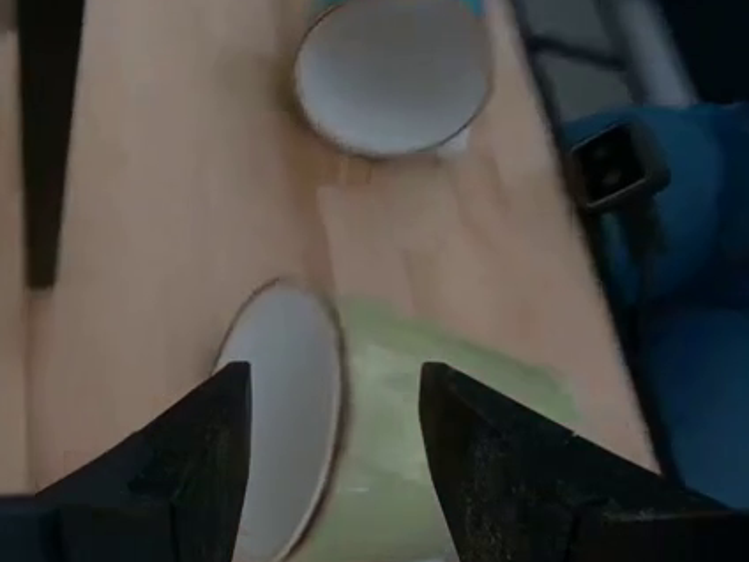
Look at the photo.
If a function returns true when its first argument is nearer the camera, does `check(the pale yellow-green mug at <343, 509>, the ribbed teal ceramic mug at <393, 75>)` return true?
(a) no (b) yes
(b)
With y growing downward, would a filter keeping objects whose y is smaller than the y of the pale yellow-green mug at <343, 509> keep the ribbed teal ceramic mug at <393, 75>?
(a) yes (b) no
(a)
